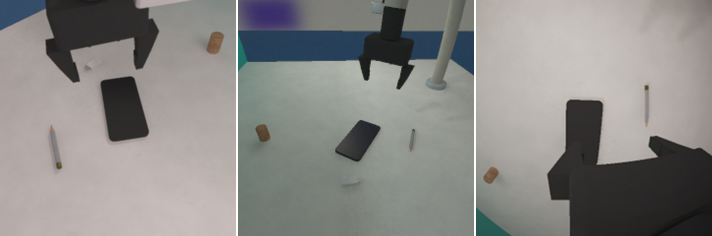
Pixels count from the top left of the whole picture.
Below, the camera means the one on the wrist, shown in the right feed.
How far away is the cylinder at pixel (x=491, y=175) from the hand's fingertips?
about 35.0 centimeters
